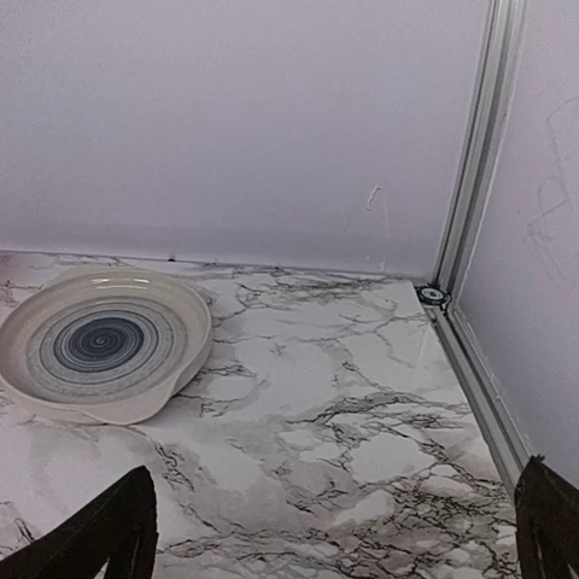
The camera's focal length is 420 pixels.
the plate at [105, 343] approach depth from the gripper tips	0.190 metres.
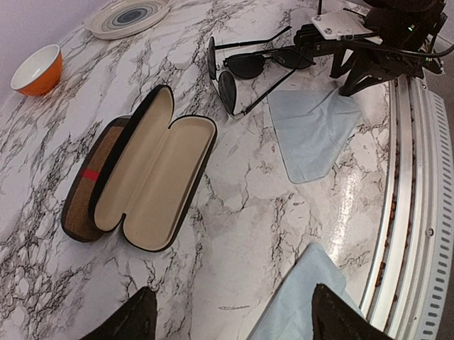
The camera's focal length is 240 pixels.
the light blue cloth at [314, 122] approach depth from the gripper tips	0.227 metres.
